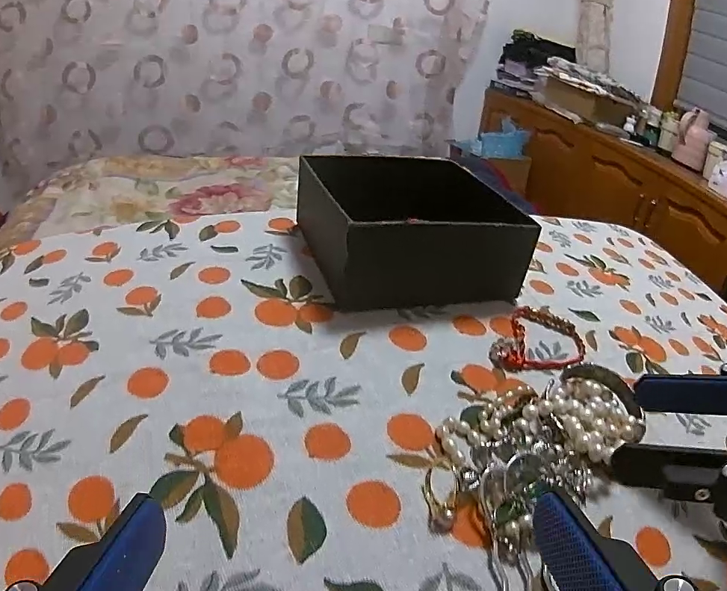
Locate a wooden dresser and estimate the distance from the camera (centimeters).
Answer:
(649, 187), 134.6 centimeters

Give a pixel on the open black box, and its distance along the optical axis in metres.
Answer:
(412,231), 0.246 metres

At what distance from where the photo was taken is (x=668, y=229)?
1286 mm

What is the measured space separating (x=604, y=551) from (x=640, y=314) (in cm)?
30.5

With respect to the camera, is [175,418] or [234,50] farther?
[234,50]

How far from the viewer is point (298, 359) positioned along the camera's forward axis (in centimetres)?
22.8

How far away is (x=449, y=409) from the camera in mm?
211

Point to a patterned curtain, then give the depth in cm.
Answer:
[231,6], 163.4 cm

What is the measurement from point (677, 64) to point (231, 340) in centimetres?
222.4

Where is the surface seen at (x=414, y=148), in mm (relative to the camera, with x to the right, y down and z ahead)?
(255, -746, 2228)

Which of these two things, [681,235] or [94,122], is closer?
[681,235]

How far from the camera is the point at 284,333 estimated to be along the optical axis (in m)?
0.24

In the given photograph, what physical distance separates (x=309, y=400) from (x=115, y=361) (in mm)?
104

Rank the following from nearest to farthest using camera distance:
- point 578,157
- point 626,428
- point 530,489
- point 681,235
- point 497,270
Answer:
point 530,489, point 626,428, point 497,270, point 681,235, point 578,157

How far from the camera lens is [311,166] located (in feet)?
1.09

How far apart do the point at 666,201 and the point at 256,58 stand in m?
1.71

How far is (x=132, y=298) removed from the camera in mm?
257

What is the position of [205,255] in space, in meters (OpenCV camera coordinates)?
(-0.109, -0.030, 0.307)

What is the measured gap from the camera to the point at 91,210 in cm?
95.3

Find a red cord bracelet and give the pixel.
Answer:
(546,342)

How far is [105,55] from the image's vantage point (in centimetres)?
155.3
